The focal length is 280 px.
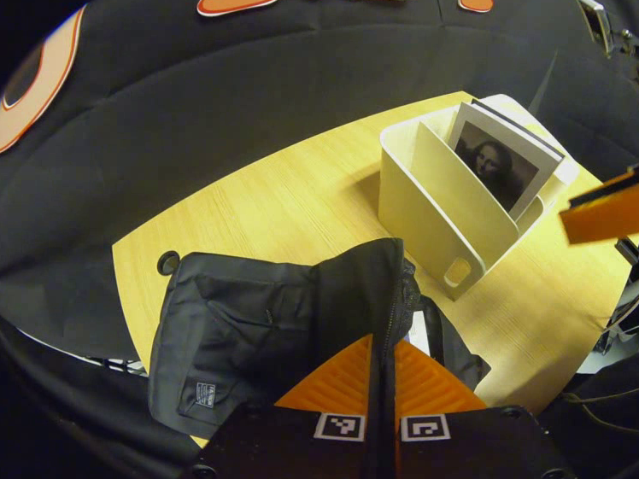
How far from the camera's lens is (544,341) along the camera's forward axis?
31.5 centimetres

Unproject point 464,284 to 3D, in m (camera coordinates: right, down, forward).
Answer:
(0.201, 0.075, 0.342)

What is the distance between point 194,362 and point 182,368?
21 millimetres

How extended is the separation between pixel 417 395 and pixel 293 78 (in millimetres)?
534

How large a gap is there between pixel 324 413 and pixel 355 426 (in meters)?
0.011

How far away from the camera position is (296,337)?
33.7cm

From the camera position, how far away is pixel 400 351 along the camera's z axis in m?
0.117

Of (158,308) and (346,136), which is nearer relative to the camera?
(158,308)

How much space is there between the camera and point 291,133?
1.869ft

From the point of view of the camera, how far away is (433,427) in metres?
0.057

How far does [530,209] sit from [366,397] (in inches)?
16.79

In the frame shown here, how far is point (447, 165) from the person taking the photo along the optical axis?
0.365 m

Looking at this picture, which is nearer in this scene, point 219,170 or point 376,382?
point 376,382

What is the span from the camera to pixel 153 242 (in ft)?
1.713

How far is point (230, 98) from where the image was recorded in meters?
0.397

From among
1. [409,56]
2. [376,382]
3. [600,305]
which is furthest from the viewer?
[409,56]

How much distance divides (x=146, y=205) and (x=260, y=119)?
31.1 centimetres

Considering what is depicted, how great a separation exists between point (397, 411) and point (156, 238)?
1.963 ft

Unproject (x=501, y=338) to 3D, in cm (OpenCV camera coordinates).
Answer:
(27.9, 18.5, 33.6)

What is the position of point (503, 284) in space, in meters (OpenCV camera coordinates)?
(0.310, 0.092, 0.385)

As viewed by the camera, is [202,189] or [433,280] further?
[202,189]

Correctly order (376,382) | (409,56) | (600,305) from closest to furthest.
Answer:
(376,382) < (600,305) < (409,56)

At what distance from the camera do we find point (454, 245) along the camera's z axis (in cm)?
31.1
